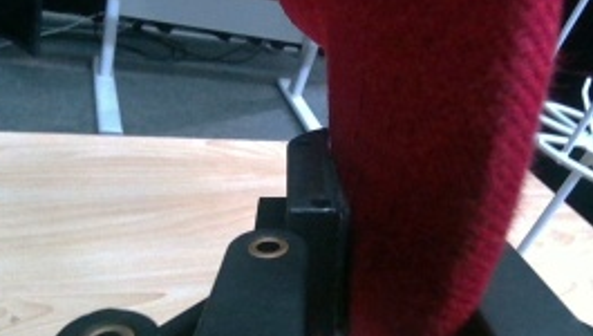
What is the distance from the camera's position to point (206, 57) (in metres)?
2.023

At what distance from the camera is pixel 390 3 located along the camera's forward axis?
60 mm

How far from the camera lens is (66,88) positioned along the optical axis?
60.42 inches

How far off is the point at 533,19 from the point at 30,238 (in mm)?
369

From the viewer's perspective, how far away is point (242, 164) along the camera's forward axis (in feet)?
1.639

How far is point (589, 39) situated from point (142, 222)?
133.3 cm

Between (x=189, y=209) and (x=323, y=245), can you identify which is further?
(x=189, y=209)

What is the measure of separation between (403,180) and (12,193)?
1.263 feet

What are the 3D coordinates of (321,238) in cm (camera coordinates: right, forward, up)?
(0.4, 8.0, -1.1)

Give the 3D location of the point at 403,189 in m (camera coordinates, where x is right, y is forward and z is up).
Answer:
(0.015, 0.067, -0.003)

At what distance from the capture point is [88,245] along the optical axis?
356 mm

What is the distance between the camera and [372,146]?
0.233ft

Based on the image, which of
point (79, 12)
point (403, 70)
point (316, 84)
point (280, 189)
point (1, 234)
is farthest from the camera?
point (316, 84)

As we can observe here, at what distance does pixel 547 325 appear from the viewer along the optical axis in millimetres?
60

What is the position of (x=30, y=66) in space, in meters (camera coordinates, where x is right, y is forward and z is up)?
(-0.868, 1.568, 0.333)

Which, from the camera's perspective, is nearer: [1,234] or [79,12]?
[1,234]

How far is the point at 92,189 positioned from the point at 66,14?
172.7cm

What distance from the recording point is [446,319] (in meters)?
0.067

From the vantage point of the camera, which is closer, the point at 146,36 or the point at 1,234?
the point at 1,234

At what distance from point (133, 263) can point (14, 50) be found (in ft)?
5.158

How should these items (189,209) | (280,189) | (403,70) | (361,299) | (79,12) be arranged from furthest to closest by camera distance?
(79,12)
(280,189)
(189,209)
(361,299)
(403,70)

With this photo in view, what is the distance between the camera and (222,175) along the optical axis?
0.473 meters

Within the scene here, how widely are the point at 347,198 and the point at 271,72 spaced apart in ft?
6.761
